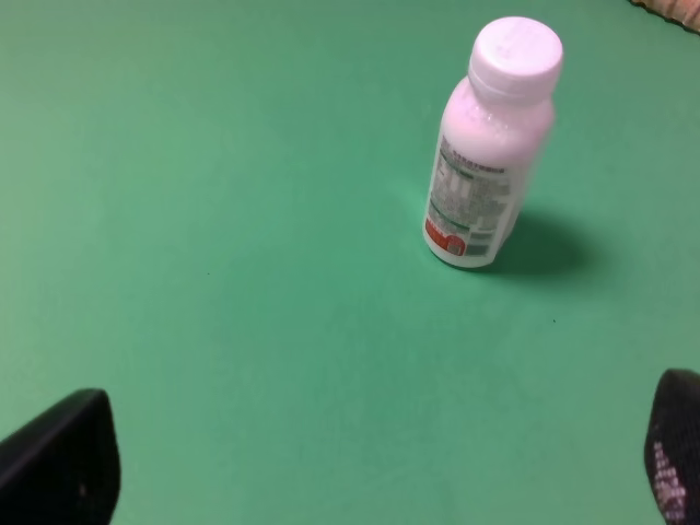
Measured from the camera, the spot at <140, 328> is 14.4 inches away.
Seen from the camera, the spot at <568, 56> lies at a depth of 19.7 inches.
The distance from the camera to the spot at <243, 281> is 15.1 inches.
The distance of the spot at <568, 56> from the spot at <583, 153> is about 4.0 inches.
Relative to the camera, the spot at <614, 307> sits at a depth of 14.5 inches.
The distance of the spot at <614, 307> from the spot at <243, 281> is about 8.2 inches.
